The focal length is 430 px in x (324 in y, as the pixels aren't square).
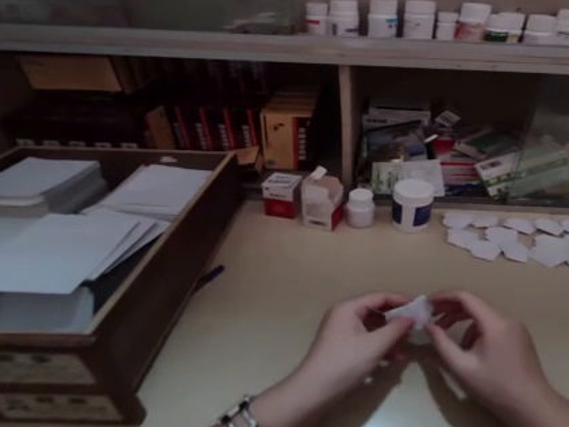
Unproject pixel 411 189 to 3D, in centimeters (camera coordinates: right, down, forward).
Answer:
(16.1, -3.8, 53.8)

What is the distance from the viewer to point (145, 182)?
1.946ft

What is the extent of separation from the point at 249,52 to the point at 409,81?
53.6 centimetres

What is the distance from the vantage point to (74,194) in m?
0.64

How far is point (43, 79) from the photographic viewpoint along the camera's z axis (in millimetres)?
679

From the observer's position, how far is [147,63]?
698 millimetres

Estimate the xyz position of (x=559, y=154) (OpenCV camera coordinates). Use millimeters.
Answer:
(388, -101, 539)

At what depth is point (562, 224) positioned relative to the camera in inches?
21.81

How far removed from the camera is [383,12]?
1.405 ft

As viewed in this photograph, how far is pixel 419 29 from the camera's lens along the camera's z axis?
43.7 centimetres

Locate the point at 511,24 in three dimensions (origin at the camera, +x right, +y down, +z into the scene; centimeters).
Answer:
(25.1, -27.9, 39.7)

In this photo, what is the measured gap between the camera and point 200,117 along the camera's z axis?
719 mm

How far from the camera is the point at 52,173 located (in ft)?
2.06

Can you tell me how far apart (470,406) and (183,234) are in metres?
0.33

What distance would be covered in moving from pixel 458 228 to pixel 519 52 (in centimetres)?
31.7
